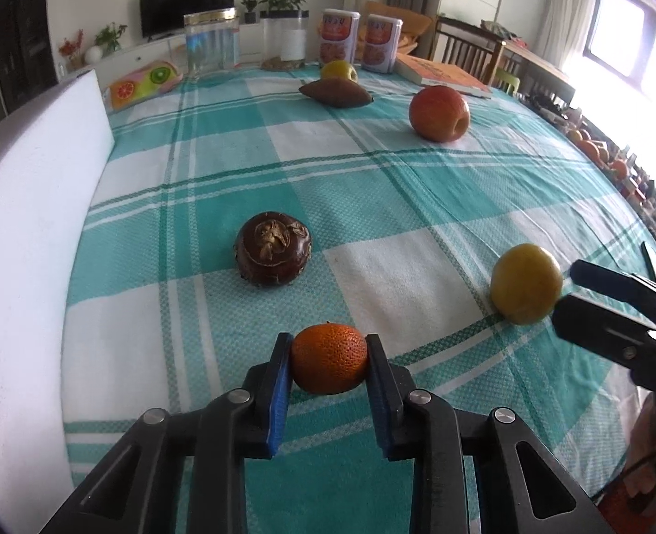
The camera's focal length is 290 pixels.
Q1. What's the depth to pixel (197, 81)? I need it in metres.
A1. Pixel (197, 81) sits about 0.358 metres away.

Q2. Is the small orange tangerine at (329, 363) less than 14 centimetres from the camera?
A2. Yes.

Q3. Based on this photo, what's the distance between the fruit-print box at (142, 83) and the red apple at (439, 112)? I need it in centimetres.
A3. Roughly 41.3 centimetres.

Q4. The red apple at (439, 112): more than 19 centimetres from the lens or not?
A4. Yes.

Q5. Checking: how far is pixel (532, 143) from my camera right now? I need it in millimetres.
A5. It's about 358 millimetres away.

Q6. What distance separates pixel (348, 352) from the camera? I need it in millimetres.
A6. Somewhere near 100 millimetres.

